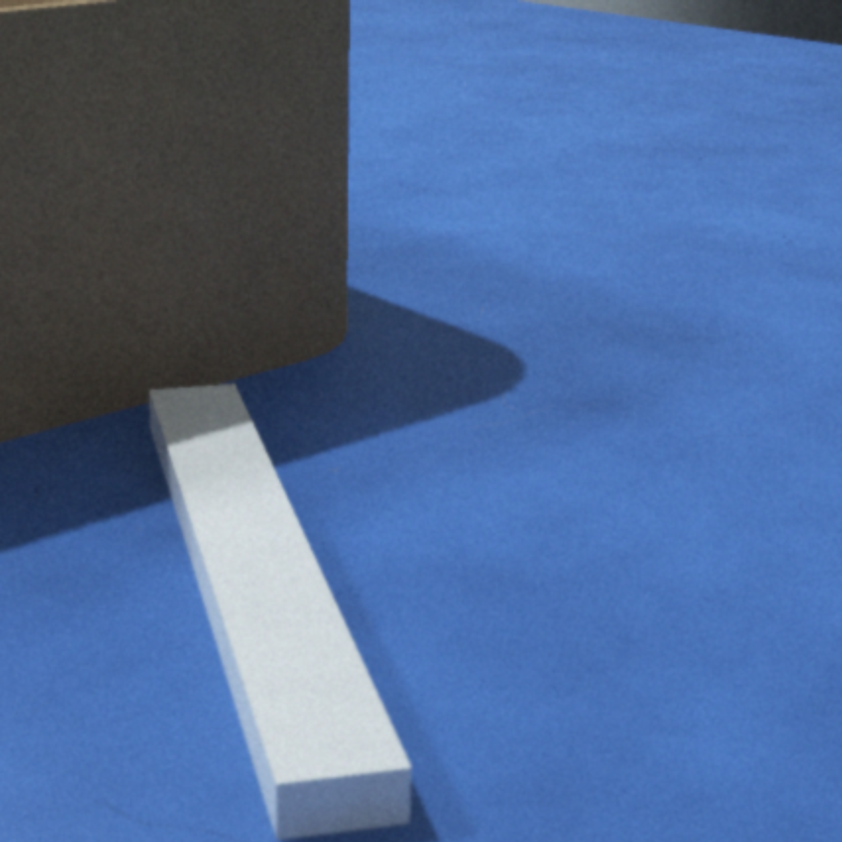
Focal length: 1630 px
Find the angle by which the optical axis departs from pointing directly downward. 68°
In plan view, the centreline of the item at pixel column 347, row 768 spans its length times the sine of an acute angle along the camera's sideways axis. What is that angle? 16°
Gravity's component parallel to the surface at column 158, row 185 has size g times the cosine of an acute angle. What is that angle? 0°
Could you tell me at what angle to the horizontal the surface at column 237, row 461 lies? 0°
